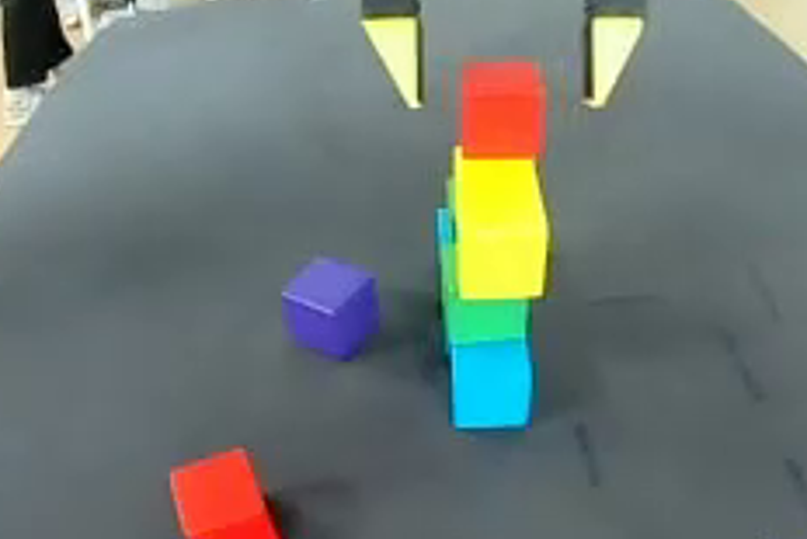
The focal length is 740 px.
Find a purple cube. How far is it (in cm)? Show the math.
Location: (332, 297)
Edge pixels: (289, 286), (373, 328)
Apparent size = √((373 - 289)² + (328 - 286)²) = 94 px
Physical size ≈ 4.2 cm
Depth = focal length × physical size / apparent size = 740 × 4.2 / 94 = 33.1 cm
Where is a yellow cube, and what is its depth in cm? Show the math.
Location: (495, 192)
Edge pixels: (458, 226), (548, 221)
Apparent size = √((548 - 458)² + (226 - 221)²) = 90 px
Physical size ≈ 3.1 cm
Depth = focal length × physical size / apparent size = 740 × 3.1 / 90 = 25.5 cm
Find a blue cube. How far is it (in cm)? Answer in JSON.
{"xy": [495, 377], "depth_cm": 28.7}
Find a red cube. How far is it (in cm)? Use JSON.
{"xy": [217, 492], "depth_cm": 23.5}
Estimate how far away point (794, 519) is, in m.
0.266
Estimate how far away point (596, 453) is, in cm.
29.1
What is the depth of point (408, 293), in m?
0.360
